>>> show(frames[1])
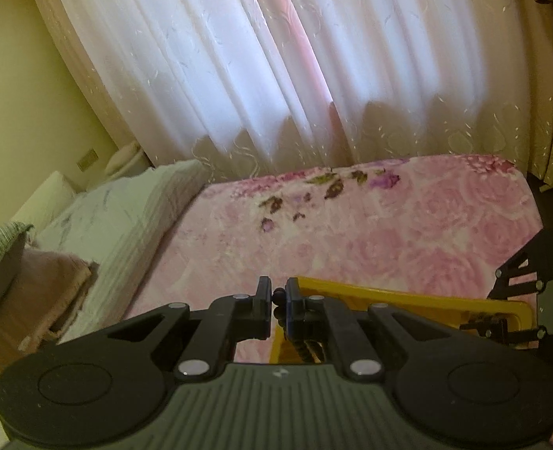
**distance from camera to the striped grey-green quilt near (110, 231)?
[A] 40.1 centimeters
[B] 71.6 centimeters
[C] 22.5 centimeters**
[B] 71.6 centimeters

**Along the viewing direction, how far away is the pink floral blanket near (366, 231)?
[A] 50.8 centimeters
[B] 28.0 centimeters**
[A] 50.8 centimeters

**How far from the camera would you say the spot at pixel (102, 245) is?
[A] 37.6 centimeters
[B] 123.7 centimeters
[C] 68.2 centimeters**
[C] 68.2 centimeters

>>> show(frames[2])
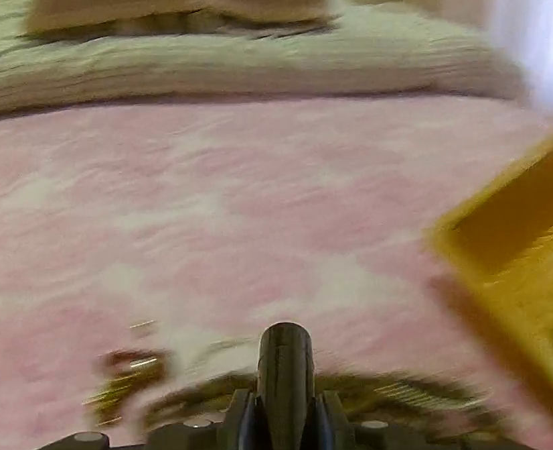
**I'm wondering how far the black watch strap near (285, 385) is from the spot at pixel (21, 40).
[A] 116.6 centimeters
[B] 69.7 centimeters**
[B] 69.7 centimeters

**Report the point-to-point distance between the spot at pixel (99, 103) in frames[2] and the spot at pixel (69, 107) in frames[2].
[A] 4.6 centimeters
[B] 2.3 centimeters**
[A] 4.6 centimeters

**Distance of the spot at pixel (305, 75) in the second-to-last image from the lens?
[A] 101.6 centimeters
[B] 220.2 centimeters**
[A] 101.6 centimeters

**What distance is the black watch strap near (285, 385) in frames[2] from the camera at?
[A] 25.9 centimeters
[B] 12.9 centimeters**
[B] 12.9 centimeters

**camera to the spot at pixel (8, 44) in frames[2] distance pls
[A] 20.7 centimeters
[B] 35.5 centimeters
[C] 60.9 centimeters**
[C] 60.9 centimeters

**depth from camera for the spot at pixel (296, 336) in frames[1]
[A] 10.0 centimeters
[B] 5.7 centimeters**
[A] 10.0 centimeters

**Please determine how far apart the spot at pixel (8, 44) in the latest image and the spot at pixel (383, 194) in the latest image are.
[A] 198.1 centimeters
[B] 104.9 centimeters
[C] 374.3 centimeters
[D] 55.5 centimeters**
[D] 55.5 centimeters

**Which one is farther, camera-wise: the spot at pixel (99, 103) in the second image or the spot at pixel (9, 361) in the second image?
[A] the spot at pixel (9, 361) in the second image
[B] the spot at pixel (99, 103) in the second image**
[B] the spot at pixel (99, 103) in the second image

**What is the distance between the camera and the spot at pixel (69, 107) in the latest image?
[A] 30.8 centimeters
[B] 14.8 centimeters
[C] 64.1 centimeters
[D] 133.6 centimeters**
[C] 64.1 centimeters

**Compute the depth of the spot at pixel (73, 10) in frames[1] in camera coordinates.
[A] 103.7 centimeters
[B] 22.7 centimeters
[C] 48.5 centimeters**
[A] 103.7 centimeters

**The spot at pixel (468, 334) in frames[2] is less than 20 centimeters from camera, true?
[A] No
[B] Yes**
[A] No

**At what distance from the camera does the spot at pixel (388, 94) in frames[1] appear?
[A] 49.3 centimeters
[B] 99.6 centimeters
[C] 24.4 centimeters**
[B] 99.6 centimeters

